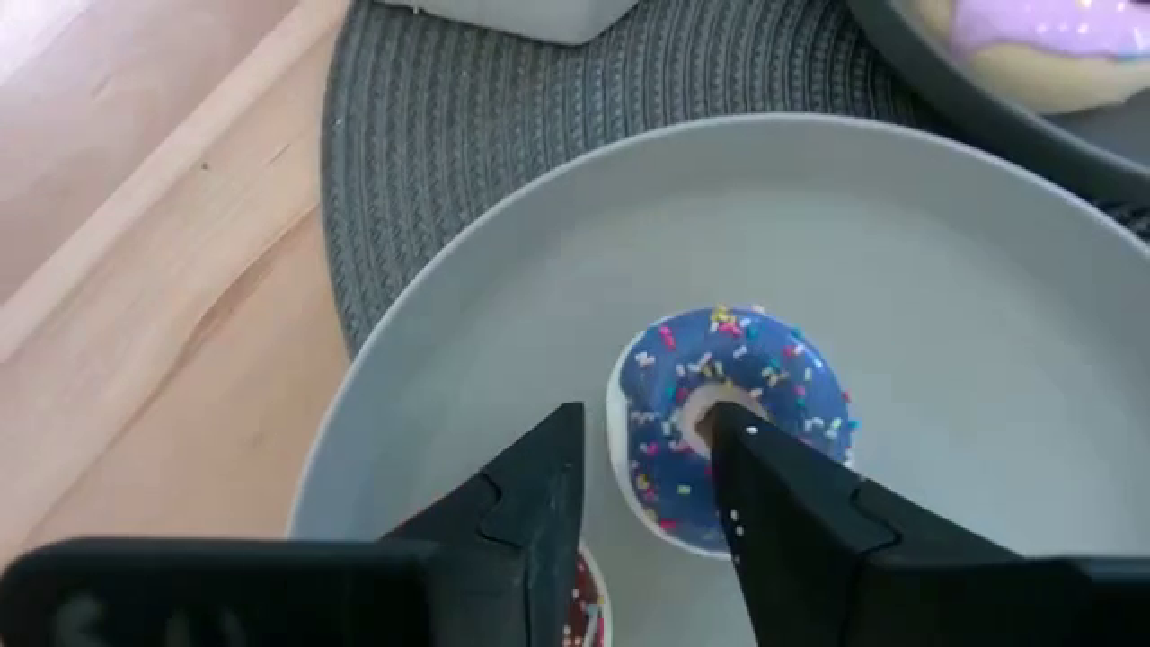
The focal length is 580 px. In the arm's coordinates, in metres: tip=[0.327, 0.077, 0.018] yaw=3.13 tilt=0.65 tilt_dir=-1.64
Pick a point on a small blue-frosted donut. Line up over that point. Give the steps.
Small blue-frosted donut: pixel (665, 381)
Where the gripper would land: (633, 431)
Offset right in the picture: about 0.006 m
Offset up in the picture: about 0.009 m
Picture right, in the arm's axes = (cos(yaw), sin(yaw)) = (cos(3.13), sin(3.13)) = (-1.000, 0.012)
Picture up, in the arm's axes = (-sin(yaw), cos(yaw)) = (-0.012, -1.000)
Move = offset right * picture right + offset up * picture up = 0.006 * (-1.000, 0.012) + 0.009 * (-0.012, -1.000) = (-0.006, -0.009) m
Goal = tip + move = (0.327, 0.077) + (-0.006, -0.009) = (0.321, 0.068) m
Length of the move = sqrt((-0.006)^2 + (-0.009)^2) = 0.011 m
Lined up already (within 0.02 m)? 0.011 < 0.02, so yes
